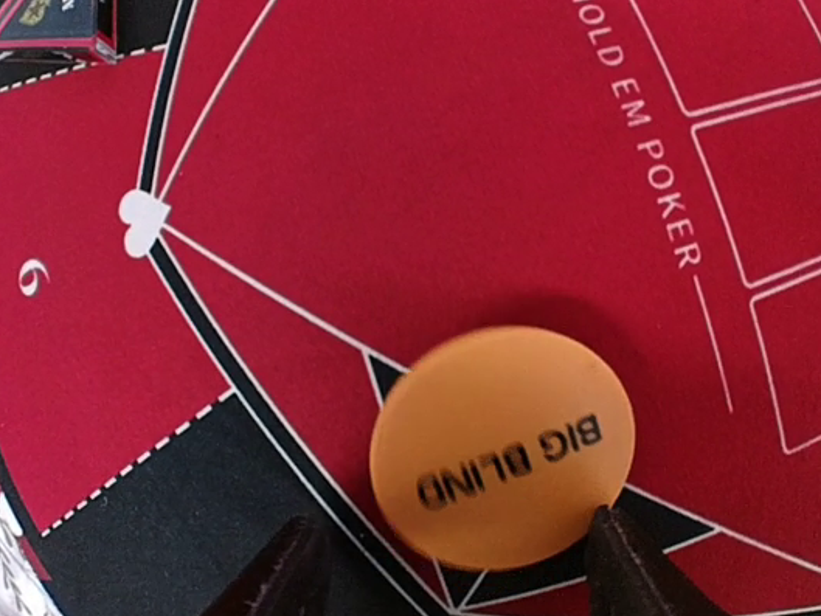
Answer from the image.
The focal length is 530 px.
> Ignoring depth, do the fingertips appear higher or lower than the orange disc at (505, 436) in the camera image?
lower
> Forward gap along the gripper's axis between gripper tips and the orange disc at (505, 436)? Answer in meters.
approx. 0.007 m
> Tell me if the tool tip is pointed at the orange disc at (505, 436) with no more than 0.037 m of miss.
yes
